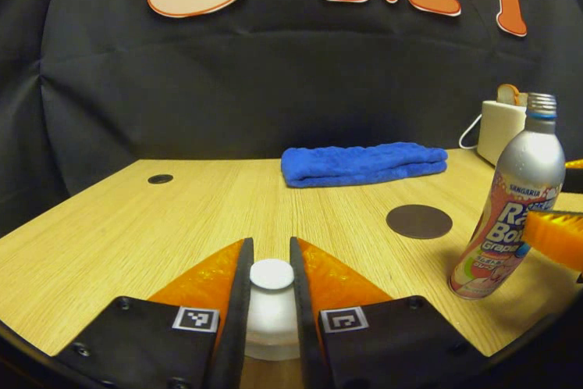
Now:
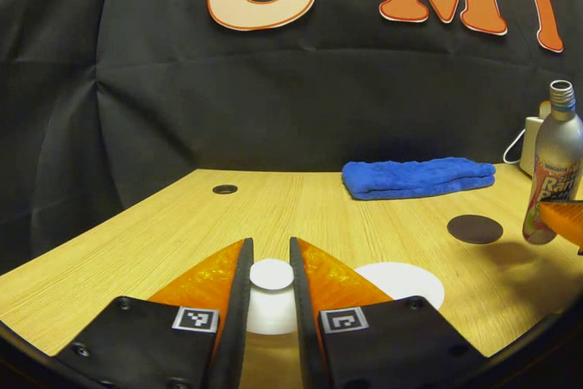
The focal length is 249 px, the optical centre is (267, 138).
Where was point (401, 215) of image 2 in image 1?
[336, 204]
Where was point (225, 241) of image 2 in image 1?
[146, 231]
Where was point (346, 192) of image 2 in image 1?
[282, 180]
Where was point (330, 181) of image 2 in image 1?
[268, 169]
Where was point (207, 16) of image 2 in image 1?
[145, 5]
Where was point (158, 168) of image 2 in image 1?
[101, 161]
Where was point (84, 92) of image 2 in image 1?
[28, 87]
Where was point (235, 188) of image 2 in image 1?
[170, 178]
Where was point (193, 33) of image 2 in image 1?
[132, 22]
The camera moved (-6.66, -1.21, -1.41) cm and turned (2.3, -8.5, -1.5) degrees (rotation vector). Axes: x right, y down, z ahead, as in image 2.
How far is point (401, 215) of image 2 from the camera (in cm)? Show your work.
In image 1: (336, 204)
Lens distortion: too large to triangulate
Estimated depth: about 35.5 cm
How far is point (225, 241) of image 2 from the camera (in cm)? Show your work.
In image 1: (146, 231)
Lens distortion: too large to triangulate
Estimated depth: about 32.3 cm
